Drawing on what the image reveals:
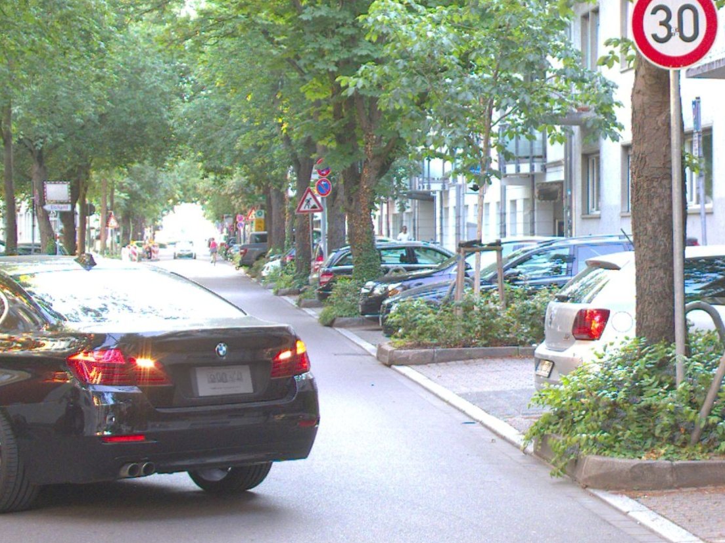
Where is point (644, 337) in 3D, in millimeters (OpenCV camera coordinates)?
(2156, 505, 17154)

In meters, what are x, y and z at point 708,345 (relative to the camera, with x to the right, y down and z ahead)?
(2.37, 0.50, 15.38)

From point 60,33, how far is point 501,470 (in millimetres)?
31252

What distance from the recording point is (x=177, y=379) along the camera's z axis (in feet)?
40.0

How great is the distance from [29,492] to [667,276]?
4939mm

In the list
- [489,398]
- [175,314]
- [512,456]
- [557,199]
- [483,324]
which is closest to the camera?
[175,314]

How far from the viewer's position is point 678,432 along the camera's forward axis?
14315 millimetres

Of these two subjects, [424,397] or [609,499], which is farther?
[424,397]

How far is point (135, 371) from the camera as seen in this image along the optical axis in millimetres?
12121

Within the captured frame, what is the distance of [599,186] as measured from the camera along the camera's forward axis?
176ft

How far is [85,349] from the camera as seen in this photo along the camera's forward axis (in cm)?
1226

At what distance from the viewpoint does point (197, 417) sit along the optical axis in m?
12.2

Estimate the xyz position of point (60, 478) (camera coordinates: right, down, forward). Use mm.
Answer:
(-1625, 1106, 12189)

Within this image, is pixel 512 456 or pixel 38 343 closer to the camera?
pixel 38 343

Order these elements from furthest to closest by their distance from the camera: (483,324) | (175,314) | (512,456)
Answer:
(483,324) > (512,456) > (175,314)

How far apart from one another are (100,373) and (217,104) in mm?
63233

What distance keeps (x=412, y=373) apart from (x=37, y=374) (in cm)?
1448

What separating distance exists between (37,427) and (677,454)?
13.8ft

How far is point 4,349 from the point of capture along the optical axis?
12724 millimetres

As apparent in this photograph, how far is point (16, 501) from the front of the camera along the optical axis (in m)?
12.5

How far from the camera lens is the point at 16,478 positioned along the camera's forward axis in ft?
40.9

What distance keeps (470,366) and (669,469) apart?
1339cm
